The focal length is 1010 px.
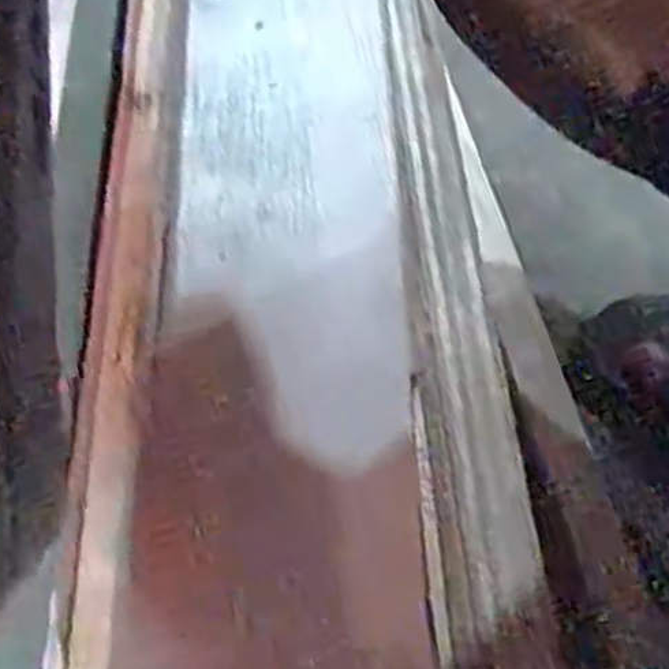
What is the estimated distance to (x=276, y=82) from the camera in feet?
0.73

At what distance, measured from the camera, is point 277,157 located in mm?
228

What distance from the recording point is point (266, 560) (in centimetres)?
20.0

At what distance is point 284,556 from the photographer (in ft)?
0.66

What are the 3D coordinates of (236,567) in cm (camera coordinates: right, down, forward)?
(-1.9, 4.4, 19.8)

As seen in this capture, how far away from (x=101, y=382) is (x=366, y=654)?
0.07 meters

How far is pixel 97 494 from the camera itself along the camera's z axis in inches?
6.38

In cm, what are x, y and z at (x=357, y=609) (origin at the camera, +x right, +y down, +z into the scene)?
(0.4, 5.1, 19.9)

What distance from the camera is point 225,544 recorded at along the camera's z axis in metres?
0.20

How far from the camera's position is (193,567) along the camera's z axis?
19.6 cm

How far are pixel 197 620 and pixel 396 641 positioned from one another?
3.7 cm

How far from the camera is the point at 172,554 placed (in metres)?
0.20

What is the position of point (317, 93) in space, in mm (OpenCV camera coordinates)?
(-4, -55, 227)

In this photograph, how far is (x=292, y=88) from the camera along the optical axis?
225 millimetres
